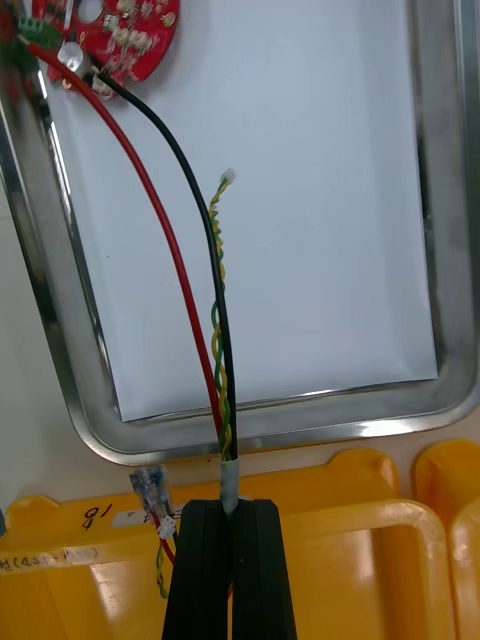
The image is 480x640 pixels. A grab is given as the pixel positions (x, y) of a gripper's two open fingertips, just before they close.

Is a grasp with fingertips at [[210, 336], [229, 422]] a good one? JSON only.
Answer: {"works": true}

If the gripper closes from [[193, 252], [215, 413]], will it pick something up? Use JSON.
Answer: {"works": true}

